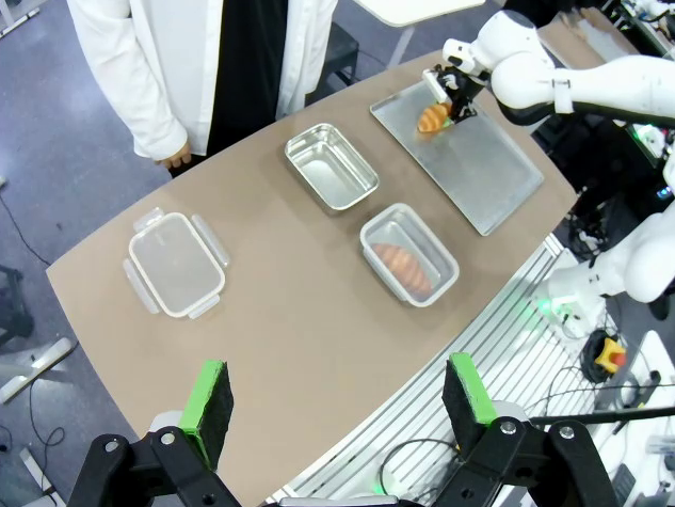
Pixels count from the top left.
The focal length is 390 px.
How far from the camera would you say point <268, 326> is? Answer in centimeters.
68.0 cm
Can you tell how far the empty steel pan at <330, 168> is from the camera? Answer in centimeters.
81.1 cm
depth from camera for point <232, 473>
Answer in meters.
0.582 m
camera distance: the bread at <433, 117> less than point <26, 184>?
yes
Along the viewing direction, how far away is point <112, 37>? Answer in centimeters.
47.5 cm
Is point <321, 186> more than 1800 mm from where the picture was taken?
no
